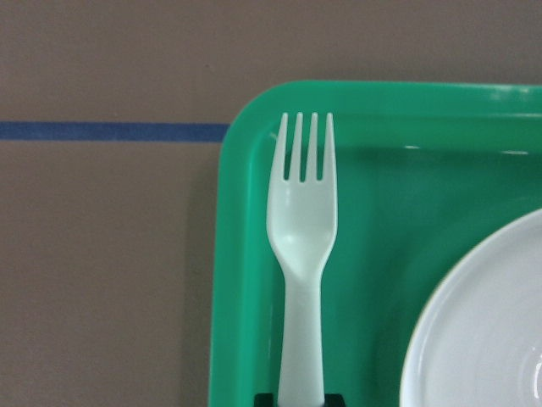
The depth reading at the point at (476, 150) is 7 in.
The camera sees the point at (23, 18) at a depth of 7 in.
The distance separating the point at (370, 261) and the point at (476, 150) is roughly 3 in.
